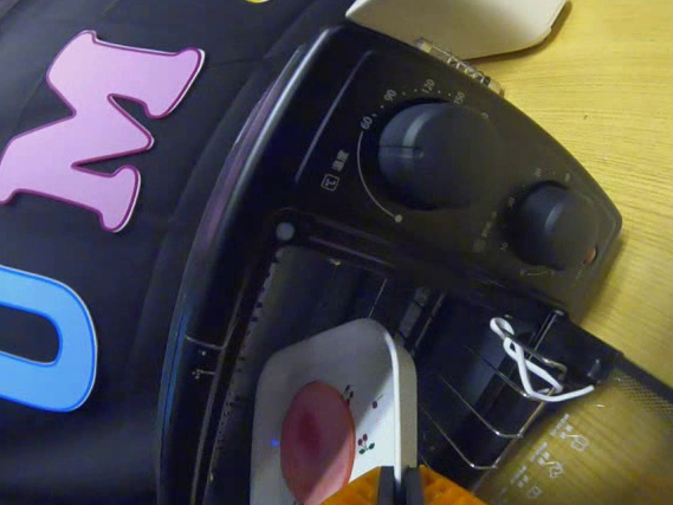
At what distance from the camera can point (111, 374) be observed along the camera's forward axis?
0.620 m

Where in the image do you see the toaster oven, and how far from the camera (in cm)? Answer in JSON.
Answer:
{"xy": [395, 263], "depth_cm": 12.6}

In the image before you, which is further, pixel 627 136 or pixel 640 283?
pixel 627 136

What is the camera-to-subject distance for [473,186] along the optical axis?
10.9cm

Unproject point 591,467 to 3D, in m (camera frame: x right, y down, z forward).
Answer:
(0.129, 0.124, 0.137)

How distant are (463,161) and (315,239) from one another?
1.98 inches

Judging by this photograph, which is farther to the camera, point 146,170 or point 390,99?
point 146,170

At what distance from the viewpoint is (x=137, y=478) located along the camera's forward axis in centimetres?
64.5

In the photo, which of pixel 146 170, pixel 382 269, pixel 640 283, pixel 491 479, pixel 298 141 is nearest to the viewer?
pixel 298 141

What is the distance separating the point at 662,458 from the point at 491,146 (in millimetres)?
179

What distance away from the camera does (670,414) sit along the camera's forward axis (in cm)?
11.5

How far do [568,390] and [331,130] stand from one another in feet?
0.506

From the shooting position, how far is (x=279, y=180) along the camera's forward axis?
0.350 ft

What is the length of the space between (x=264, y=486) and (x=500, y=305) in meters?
0.192

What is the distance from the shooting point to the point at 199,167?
612 millimetres

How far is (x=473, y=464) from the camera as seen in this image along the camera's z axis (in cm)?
16.9

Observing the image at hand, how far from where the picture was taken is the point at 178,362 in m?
0.111

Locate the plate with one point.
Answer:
(330, 393)

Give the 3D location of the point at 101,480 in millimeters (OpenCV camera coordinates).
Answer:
(-576, 537, 606)
